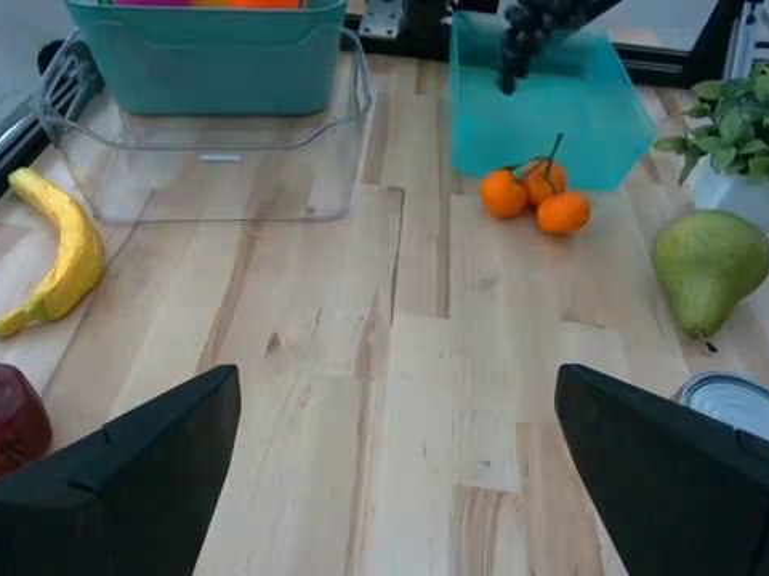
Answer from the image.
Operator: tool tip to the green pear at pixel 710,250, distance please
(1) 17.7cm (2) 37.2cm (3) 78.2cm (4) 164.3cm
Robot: (2)
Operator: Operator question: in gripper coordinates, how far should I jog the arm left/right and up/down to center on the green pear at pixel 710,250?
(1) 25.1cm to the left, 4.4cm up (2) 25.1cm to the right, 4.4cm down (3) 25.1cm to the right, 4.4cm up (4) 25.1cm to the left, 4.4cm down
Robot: (2)
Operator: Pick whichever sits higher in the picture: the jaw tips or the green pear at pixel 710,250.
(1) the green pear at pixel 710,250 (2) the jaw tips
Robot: (1)
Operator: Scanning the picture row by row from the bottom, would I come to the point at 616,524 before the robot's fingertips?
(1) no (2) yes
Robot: (2)
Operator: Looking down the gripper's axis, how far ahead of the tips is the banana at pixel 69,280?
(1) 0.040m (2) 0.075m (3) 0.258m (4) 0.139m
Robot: (3)
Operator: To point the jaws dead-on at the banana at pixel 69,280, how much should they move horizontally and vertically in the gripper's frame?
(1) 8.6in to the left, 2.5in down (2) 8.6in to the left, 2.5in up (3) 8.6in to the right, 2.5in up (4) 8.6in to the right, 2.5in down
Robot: (1)
